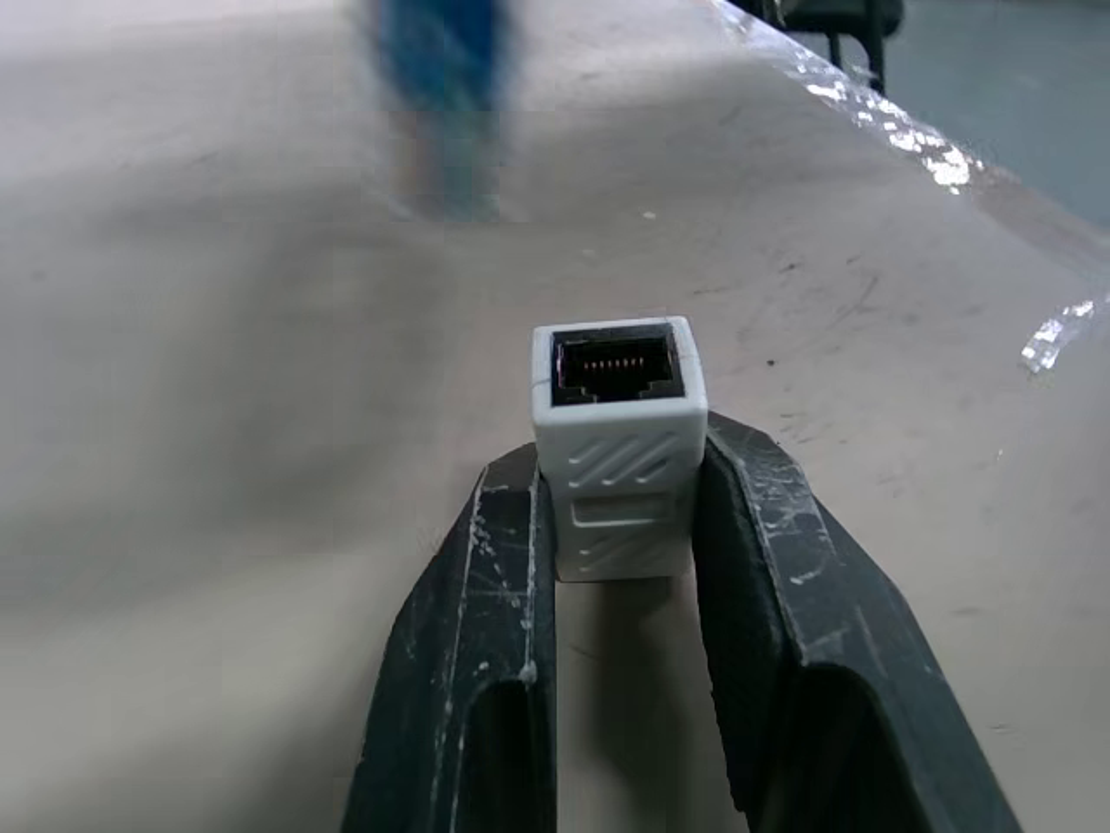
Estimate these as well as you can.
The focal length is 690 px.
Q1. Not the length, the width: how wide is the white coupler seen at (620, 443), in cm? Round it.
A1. 2

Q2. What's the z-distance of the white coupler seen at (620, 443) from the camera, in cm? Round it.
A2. 8

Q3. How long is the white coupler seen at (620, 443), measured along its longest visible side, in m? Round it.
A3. 0.04

